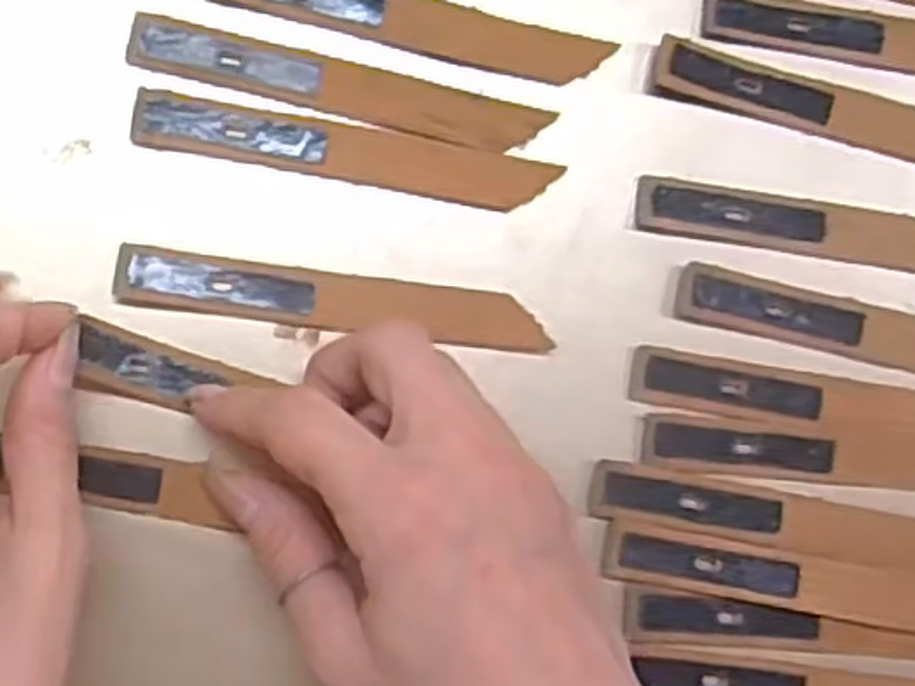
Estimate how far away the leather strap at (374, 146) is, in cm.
32.8
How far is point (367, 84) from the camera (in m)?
0.328
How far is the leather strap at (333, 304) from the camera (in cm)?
32.3
